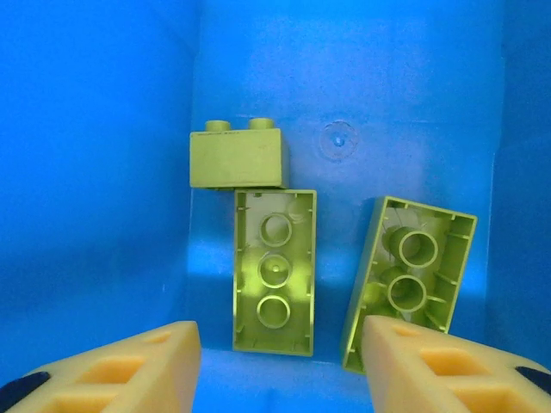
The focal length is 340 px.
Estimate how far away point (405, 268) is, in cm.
12.1
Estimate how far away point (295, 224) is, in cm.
13.3
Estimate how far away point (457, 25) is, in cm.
13.5
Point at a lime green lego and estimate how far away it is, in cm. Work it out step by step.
Pixel: (274, 261)
Endpoints: (234, 271), (313, 273)
Size in pixels = √((313 - 234)² + (273 - 271)²) = 79 px
Real size ≈ 3.1 cm
Distance = focal length · real size / size in pixels = 340 · 3.1 / 79 = 13.3 cm
